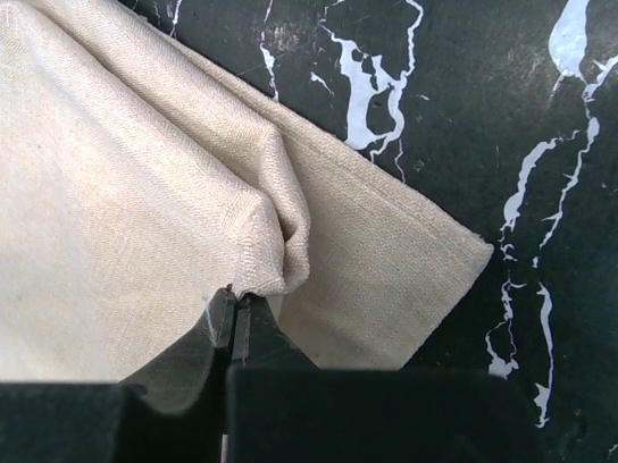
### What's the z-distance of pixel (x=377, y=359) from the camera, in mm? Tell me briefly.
It's about 170 mm away.

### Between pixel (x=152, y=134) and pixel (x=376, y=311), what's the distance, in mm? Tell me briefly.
Somewhere around 104 mm.

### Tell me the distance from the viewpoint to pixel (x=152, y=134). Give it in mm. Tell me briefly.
182 mm, roughly.

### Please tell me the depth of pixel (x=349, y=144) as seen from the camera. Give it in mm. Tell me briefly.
About 165 mm from the camera.

